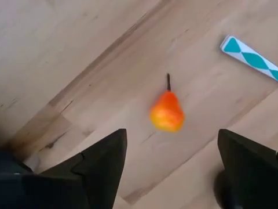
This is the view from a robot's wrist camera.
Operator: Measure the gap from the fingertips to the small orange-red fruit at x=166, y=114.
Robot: I'd put it at 4.0 centimeters.
